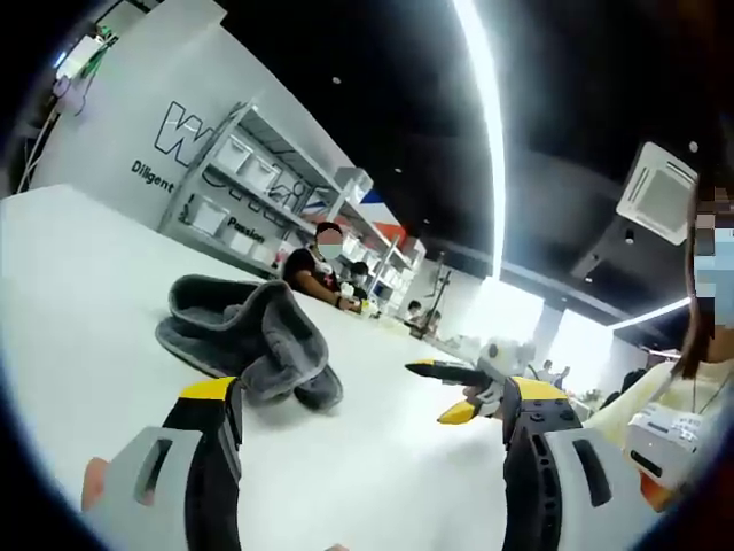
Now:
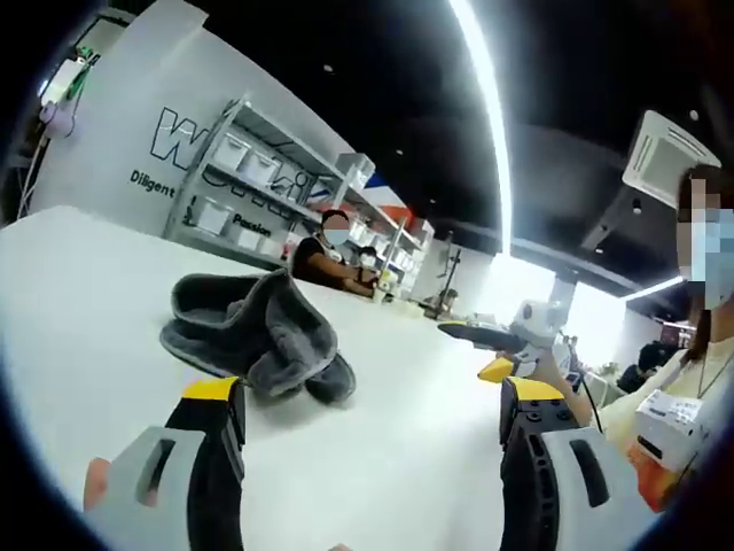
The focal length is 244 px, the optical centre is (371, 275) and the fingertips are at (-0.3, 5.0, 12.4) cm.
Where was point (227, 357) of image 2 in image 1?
[222, 358]
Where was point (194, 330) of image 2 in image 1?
[192, 329]
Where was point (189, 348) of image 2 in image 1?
[185, 346]
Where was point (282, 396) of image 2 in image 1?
[272, 400]
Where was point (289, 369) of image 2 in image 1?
[283, 373]
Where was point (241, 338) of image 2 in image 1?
[236, 340]
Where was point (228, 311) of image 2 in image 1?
[225, 314]
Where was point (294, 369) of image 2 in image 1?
[288, 374]
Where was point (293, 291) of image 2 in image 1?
[290, 301]
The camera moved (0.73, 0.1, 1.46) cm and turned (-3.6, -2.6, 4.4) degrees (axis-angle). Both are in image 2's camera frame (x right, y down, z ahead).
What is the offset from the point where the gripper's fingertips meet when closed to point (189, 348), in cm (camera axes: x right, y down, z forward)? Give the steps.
Same point in image 1: (185, 346)
Lens distortion: noticeable, but triangulation still works here
Corrected for the turn = (185, 346) rotated by (3.6, 2.6, -4.4) degrees = (210, 341)
Shift in x = 210 − 189 = 21 px
Pixels from centre = 210 − 371 = -161 px
Depth = (focal length × move right − pixels from centre × move ahead) ÷ shift = (244 × 0.73 − (-161) × 1.46) ÷ 21 = (178.12 − (-235.06)) ÷ 21 = 413.18 ÷ 21 = 19.7 cm
Right of the camera ≈ -19.3 cm
Down from the camera ≈ 7.8 cm
From the fingertips = (right, down, depth) − fingertips = (-19.3, 7.8, 19.7) − (-0.3, 5.0, 12.4) = (-19.0, 2.8, 7.3) cm
Between the fingers? no
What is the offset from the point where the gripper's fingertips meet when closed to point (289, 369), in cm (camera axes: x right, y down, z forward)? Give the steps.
Same point in image 1: (283, 373)
Lens distortion: too large to triangulate
Estimated depth ≈ 18.6 cm
Right of the camera ≈ -6.9 cm
Down from the camera ≈ 7.9 cm
From the fingertips = (right, down, depth) − fingertips = (-6.9, 7.9, 18.6) − (-0.3, 5.0, 12.4) = (-6.6, 2.9, 6.2) cm
Between the fingers? no
